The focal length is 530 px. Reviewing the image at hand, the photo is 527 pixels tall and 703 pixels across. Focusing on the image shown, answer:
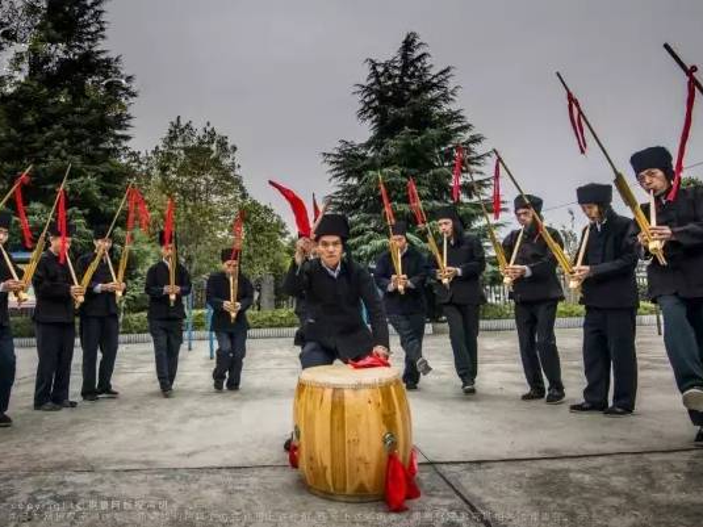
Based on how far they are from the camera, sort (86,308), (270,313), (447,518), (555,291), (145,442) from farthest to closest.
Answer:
(270,313)
(86,308)
(555,291)
(145,442)
(447,518)

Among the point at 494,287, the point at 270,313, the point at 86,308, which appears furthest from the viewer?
the point at 494,287

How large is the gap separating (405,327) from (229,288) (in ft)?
7.73

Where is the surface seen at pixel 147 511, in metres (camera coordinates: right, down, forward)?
(-0.95, 1.15, 2.45)

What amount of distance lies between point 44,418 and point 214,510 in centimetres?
319

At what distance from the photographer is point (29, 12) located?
16.0 metres

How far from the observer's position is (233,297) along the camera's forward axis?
6543 millimetres

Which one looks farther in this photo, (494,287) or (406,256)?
(494,287)

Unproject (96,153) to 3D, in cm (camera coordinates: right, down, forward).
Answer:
(-811, -351, 1678)

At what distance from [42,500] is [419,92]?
55.0 feet

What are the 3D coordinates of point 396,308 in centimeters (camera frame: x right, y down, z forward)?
(52, 51, 606)

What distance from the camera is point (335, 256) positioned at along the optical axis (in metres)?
3.65

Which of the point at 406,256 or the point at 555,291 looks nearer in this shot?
the point at 555,291

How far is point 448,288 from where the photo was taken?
5.65m

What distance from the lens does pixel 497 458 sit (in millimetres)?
3158

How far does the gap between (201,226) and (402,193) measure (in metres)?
7.78

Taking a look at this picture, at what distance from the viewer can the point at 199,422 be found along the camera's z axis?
4.42m

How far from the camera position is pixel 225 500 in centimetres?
258

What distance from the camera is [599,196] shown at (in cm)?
460

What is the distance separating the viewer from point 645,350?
8.94 metres

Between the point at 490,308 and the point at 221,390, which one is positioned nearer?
the point at 221,390

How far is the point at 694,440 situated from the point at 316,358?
8.14ft

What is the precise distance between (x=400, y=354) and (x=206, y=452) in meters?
6.86
